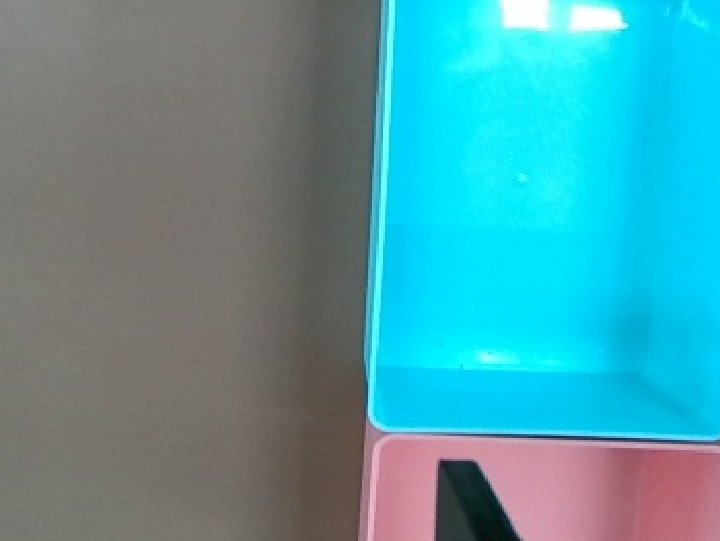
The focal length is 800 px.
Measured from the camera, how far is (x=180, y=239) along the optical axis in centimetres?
59.5

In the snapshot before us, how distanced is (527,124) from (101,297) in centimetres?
34.9

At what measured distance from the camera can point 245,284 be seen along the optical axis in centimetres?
60.8

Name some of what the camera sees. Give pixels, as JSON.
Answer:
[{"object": "blue bin", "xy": [385, 184]}]

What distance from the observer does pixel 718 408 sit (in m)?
0.571

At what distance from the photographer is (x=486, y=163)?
24.13 inches

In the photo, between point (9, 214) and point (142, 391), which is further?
point (142, 391)

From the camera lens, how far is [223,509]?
25.27 inches

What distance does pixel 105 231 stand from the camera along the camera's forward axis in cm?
58.7

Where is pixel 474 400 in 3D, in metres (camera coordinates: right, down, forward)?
(0.079, 0.091, 0.597)

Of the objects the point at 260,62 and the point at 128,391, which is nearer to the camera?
the point at 260,62

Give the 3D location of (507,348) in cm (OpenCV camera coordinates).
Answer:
(11.1, 5.9, 64.4)

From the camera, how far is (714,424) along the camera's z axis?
57.1 centimetres

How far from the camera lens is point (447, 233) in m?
0.620

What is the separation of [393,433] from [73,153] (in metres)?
0.307

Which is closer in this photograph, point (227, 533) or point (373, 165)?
point (373, 165)

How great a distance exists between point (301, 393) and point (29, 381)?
211 mm

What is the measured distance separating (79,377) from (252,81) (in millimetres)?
265
